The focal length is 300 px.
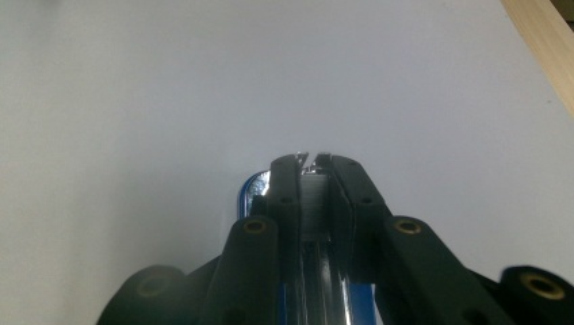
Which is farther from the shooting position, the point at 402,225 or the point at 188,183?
the point at 188,183

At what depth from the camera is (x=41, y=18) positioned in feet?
0.597

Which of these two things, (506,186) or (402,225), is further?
(506,186)

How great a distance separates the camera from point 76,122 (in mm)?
153

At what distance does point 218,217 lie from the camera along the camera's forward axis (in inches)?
5.52

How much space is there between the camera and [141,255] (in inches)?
5.05

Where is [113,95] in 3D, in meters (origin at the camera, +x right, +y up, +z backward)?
(-0.097, 0.037, -0.163)

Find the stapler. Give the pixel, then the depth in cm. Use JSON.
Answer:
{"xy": [312, 199], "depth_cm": 9.2}

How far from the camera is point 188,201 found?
14.2 cm

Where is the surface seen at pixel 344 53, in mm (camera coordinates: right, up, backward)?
(40, 74, -201)

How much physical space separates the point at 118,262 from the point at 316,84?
0.142 meters

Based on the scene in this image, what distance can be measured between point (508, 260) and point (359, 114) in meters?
0.110

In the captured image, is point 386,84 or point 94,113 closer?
point 94,113

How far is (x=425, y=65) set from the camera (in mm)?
207

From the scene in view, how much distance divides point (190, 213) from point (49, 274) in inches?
2.36

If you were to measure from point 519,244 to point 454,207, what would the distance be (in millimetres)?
37

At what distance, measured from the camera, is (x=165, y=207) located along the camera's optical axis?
13.9cm

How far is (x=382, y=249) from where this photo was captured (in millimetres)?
67
